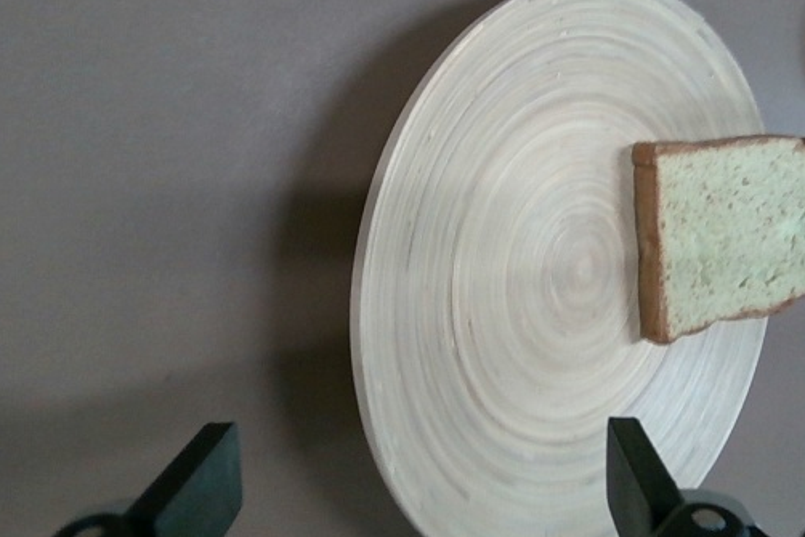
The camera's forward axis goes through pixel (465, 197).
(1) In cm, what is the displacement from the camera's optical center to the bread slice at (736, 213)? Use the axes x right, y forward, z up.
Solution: (16.0, 36.6, -1.0)
